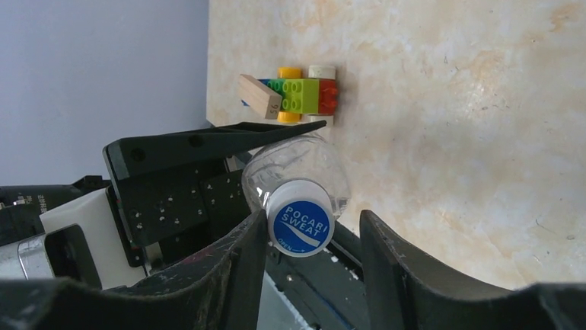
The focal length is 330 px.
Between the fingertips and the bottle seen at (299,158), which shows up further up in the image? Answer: In the image, the bottle seen at (299,158) appears further up.
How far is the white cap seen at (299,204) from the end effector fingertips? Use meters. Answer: From the fingertips, the distance to the white cap seen at (299,204) comes to 0.012 metres.
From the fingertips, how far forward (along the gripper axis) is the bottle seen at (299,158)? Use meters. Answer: Projected onto the approach axis, the distance from the fingertips to the bottle seen at (299,158) comes to 0.049 metres.
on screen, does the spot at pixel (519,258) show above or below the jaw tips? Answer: The spot at pixel (519,258) appears below the jaw tips in the photo.
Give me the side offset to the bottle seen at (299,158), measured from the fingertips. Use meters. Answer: With respect to the gripper tips, the lateral displacement of the bottle seen at (299,158) is 0.010 metres to the left.
